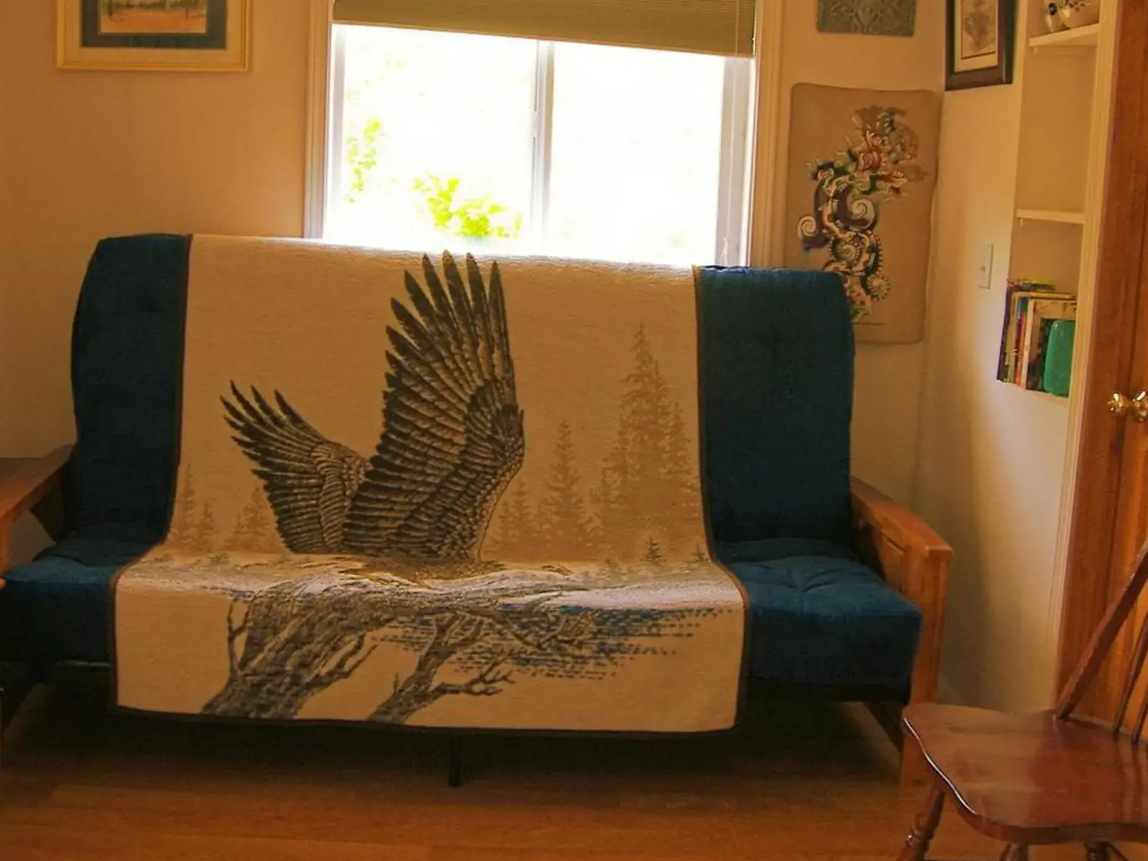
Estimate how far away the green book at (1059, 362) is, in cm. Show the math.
Edge pixels: (1061, 318), (1053, 395)
Actual span ≈ 16.2 cm
Span in pixels = sqrt((1061 - 1053)^2 + (395 - 318)^2) = 77 px
Focal length ≈ 1340 px
Distance from the camera = focal length * actual span / span in pixels = 1340 * 16.2 / 77 = 281.9 cm
